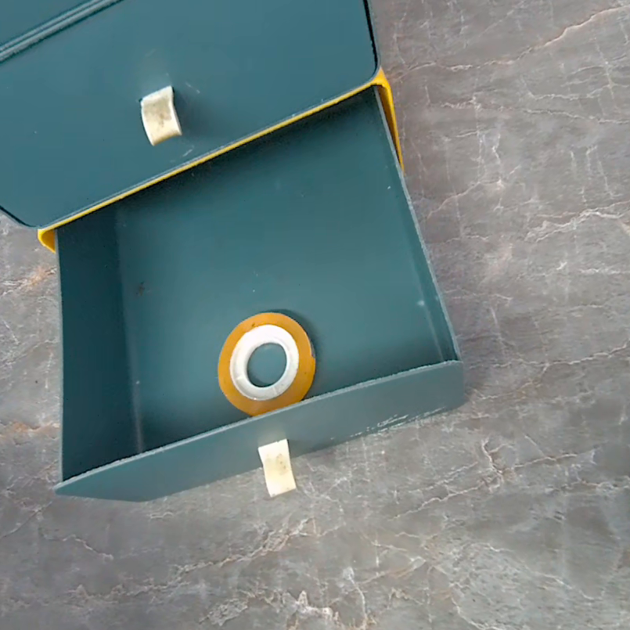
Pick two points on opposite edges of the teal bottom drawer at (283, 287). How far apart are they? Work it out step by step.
Physical size ~ 19.4 cm
Edge pixels: (63, 357), (421, 245)
Size in pixels = sqrt((421 - 63)**2 + (357 - 245)**2) = 375 px
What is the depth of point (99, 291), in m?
0.304
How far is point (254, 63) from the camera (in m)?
0.216
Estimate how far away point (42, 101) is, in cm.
20.5
